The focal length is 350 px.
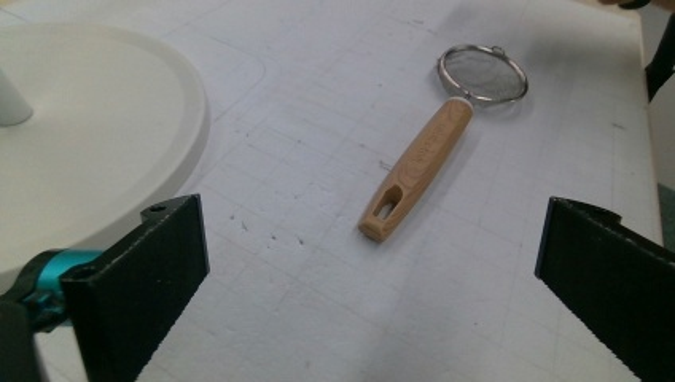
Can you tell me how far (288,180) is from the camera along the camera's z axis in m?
0.203

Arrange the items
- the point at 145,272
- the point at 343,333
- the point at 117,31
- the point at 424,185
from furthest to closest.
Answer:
the point at 117,31
the point at 424,185
the point at 343,333
the point at 145,272

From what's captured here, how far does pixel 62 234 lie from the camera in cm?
15.6

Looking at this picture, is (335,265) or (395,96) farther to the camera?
(395,96)

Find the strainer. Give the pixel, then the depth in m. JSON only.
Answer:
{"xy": [417, 159], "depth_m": 0.200}

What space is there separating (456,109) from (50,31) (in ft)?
0.970

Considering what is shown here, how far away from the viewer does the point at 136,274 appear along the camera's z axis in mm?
62

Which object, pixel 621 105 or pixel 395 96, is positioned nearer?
pixel 395 96

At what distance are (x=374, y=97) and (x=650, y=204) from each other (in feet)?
0.644

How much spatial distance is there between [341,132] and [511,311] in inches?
5.67

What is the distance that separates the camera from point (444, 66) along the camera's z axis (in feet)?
0.953

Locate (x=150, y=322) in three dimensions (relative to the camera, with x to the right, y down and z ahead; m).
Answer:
(-0.036, 0.025, 0.066)

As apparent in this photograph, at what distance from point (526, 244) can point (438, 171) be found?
66 millimetres

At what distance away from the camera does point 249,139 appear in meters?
0.220

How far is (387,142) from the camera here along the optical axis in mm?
233

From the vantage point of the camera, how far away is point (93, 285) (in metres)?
0.052

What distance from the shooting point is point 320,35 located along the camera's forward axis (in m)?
0.309

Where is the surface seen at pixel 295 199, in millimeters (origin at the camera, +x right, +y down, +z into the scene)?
(-24, 5, 195)
